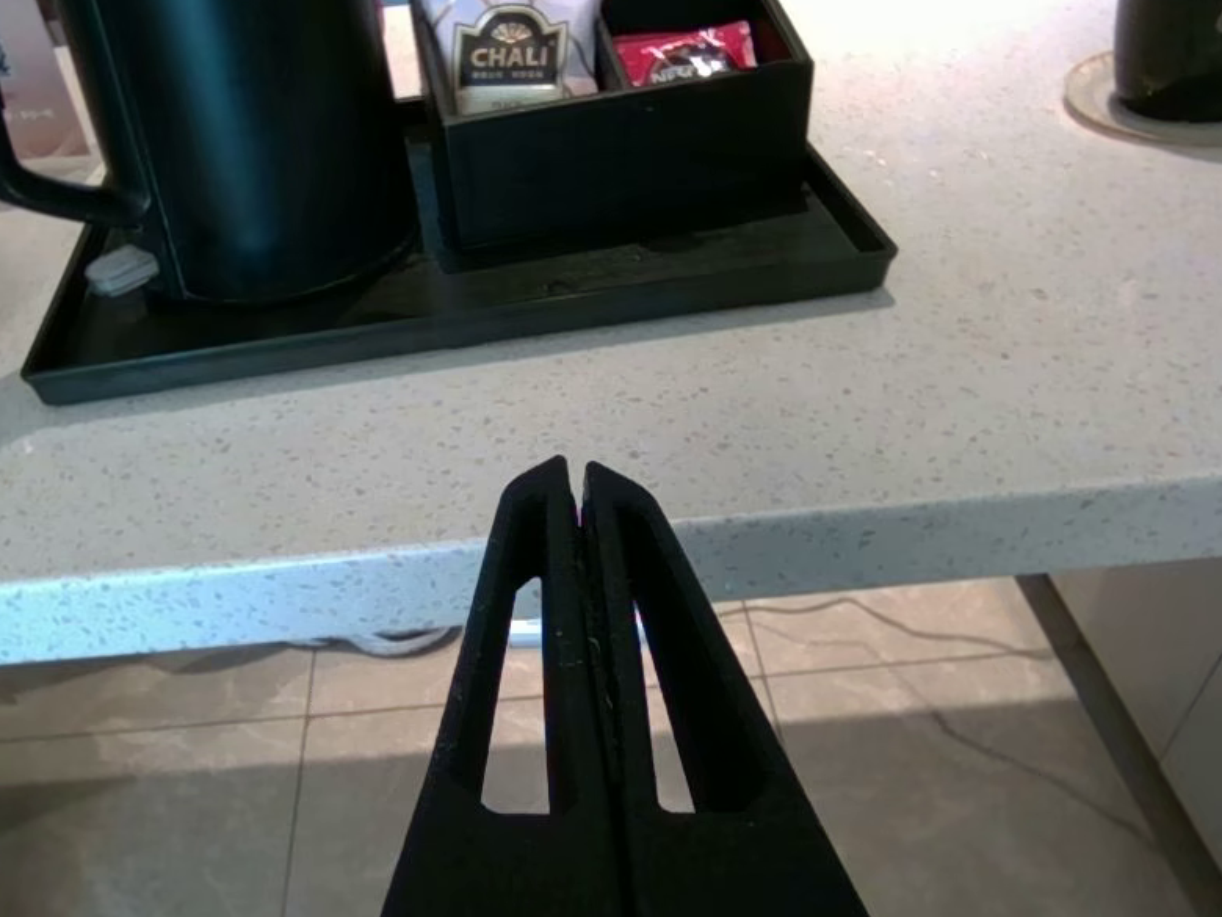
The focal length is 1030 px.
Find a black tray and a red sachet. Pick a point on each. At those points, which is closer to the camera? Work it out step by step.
Black tray: at (121, 347), depth ≈ 45.0 cm
Red sachet: at (699, 46), depth ≈ 49.9 cm
Depths: 45.0 < 49.9
Closer to the camera: black tray
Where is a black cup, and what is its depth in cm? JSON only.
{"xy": [1214, 30], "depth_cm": 47.5}
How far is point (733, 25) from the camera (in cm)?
50.4
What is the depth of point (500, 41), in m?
0.478
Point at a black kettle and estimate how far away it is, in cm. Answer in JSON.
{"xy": [232, 72], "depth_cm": 40.3}
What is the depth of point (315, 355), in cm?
42.5
